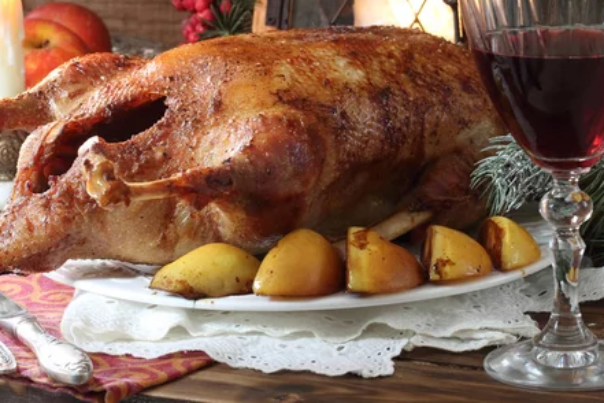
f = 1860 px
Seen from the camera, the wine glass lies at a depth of 32.8 inches.
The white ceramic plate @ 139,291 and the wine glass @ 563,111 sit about 9.2 inches from each other.
